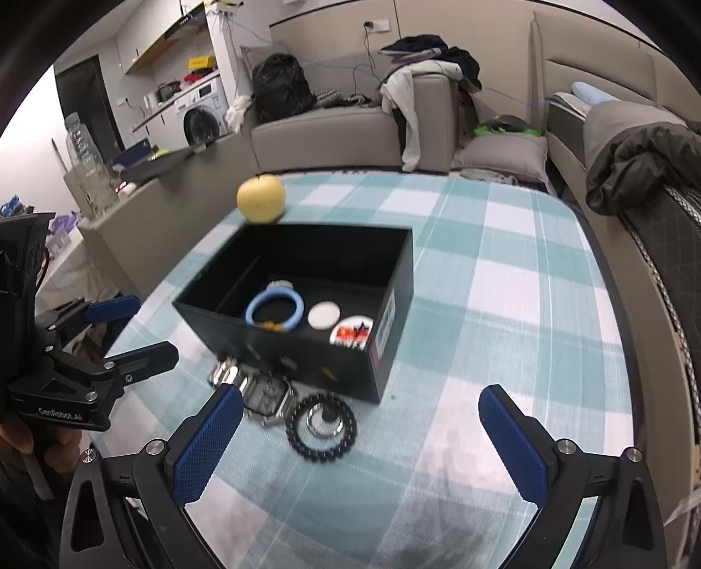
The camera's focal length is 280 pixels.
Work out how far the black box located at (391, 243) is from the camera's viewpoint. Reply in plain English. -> Close to 22.9cm.
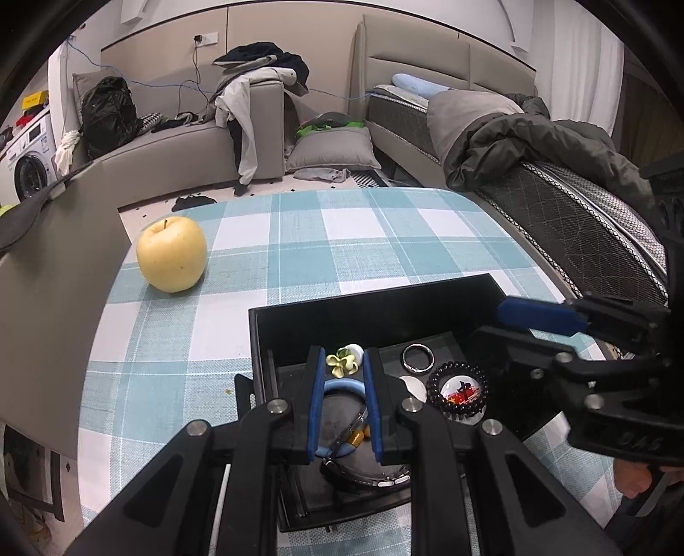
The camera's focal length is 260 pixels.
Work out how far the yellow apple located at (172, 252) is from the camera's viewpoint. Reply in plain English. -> Close to 19.6cm.
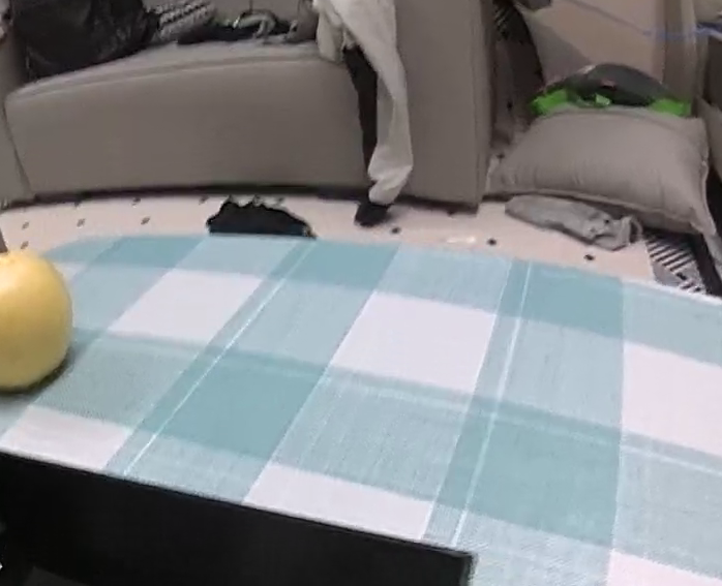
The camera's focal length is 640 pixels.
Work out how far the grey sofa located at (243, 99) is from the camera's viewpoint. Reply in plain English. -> Close to 129.2cm.
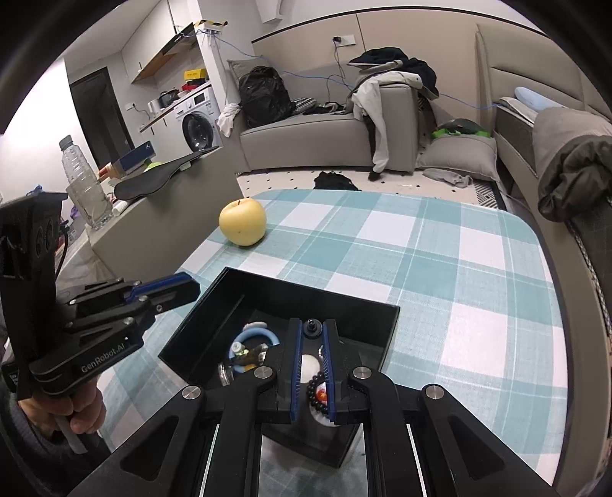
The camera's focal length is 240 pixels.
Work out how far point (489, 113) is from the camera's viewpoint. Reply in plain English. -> Close to 97.4cm.
